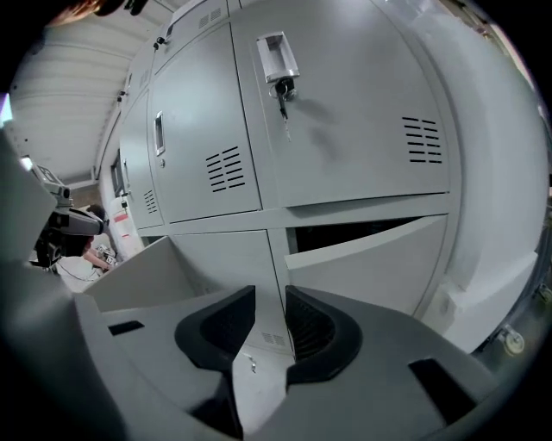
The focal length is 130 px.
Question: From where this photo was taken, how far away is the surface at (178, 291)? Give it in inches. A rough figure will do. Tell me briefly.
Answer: About 12 inches.

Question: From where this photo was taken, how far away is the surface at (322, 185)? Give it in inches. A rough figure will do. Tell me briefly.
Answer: About 6 inches.

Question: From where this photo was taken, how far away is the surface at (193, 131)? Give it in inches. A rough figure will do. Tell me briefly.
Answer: About 7 inches.

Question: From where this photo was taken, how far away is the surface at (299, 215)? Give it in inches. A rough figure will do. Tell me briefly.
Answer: About 7 inches.

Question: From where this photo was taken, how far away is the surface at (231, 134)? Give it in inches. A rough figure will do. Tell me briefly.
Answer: About 7 inches.

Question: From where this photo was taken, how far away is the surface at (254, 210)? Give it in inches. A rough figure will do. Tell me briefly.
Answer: About 8 inches.

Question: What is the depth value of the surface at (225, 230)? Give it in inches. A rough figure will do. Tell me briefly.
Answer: That's 9 inches.

